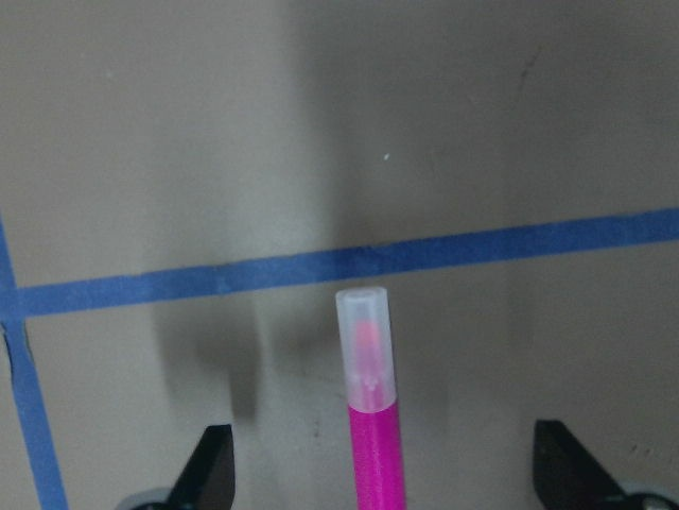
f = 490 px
finger alignment to the pen seen at (362, 307): 6 mm left; 43 mm up
